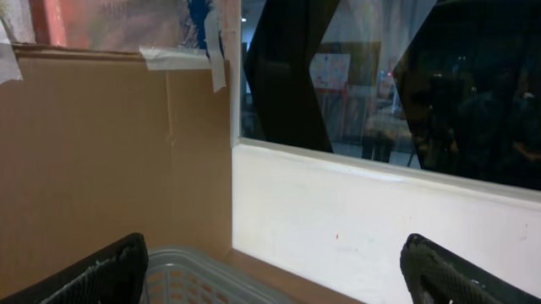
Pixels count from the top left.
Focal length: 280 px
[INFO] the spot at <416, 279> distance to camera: 87 millimeters
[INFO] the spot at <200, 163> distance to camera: 698 millimeters
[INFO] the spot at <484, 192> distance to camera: 544 millimeters
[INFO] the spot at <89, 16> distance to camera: 438 millimeters
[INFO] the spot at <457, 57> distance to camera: 542 millimeters
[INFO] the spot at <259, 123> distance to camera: 790 millimeters
